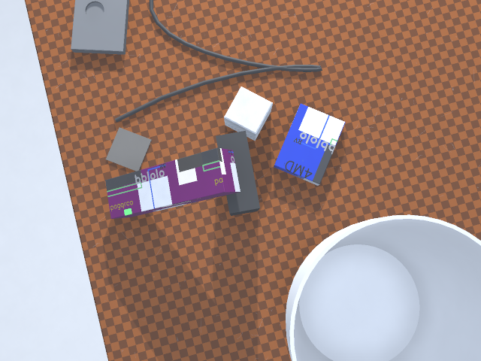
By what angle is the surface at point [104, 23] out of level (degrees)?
About 0°.
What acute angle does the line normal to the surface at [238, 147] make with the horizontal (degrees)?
About 90°.
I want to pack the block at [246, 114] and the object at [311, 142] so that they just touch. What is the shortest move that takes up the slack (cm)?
About 3.4 cm.
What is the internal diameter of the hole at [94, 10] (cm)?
About 2.7 cm.
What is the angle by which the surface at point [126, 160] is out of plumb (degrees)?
About 90°.
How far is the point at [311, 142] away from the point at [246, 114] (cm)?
About 9.9 cm.
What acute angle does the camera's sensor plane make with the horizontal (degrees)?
About 6°.
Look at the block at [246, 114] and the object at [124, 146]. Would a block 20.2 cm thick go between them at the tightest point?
No.
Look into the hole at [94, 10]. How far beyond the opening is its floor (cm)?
About 0.3 cm.
